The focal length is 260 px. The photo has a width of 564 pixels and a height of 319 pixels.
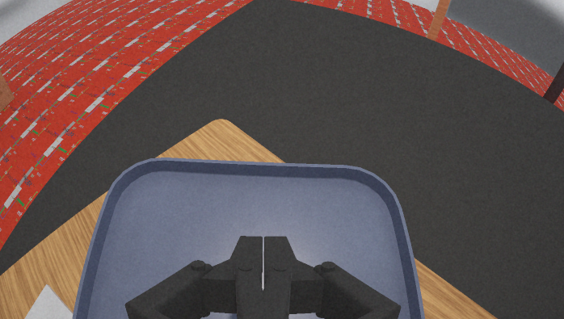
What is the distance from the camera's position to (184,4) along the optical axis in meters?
2.228

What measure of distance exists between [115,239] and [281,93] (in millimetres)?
230

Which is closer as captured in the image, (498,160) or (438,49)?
(498,160)

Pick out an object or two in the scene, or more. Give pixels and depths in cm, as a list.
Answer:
- tile (48, 317): 11.1 cm

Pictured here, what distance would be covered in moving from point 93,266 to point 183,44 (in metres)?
1.820

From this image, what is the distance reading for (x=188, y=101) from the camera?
0.274m

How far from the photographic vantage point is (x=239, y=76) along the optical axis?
0.312 metres

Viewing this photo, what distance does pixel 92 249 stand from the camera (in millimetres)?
144

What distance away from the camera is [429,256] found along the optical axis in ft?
0.603

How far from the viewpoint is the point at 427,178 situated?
0.236 m

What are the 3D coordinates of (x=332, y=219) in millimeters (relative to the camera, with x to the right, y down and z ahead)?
(40, 47, 198)

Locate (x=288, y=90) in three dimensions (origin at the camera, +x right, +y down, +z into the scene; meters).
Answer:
(0.009, -0.083, 0.302)

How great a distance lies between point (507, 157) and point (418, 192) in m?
0.195

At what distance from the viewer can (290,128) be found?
26.1cm

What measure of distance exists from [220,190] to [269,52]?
23.9cm

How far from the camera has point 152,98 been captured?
273 millimetres

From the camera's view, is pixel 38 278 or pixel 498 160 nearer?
pixel 38 278

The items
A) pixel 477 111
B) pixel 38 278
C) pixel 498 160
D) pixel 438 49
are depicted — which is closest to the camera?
pixel 38 278
